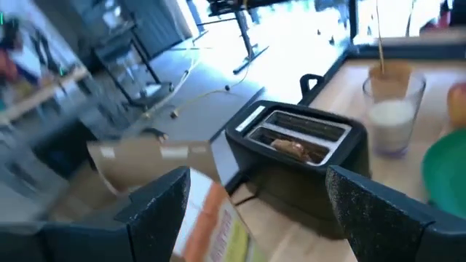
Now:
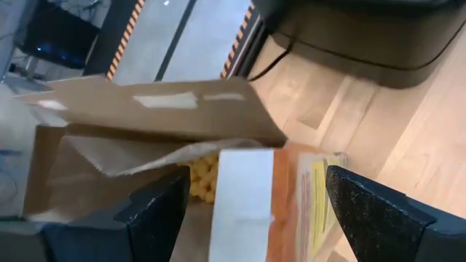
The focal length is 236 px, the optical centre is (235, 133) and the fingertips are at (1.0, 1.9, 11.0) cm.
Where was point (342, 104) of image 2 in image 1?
[288, 247]
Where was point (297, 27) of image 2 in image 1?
[262, 180]
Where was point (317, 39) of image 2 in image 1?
[274, 190]
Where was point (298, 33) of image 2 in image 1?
[263, 184]
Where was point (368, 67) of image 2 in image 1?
[311, 219]
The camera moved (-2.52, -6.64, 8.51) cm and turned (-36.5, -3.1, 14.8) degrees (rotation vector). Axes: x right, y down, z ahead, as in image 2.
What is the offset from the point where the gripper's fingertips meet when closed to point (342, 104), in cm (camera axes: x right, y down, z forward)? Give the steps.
Match in image 1: (288, 247)
Lens distortion: small
With the camera's turn undone = (288, 247) rotated by (36.5, 3.1, -14.8) degrees = (305, 72)
Parallax in x = 305 - 342 = -37 px
Pixels from centre = 305 - 235 = 70 px
Depth = (focal length × move right - pixels from centre × move ahead) / parallax = (236 × (-2.52) - 70 × 8.51) / (-37) = (-594.72 - 595.7) / (-37) = -1190.42 / (-37) = 32.2 cm
Right of the camera = (x - centre x) × depth / focal length = (342 - 235) × 32.2 / 236 = 14.6 cm
Down from the camera = (y - centre y) × depth / focal length = (104 - 133) × 32.2 / 236 = -4.0 cm
Offset = (right, down, depth) - fingertips = (14.6, -4.0, 32.2) - (1.0, 1.9, 11.0) = (13.6, -5.9, 21.2) cm
If I closed now, would that point be between the fingertips? no
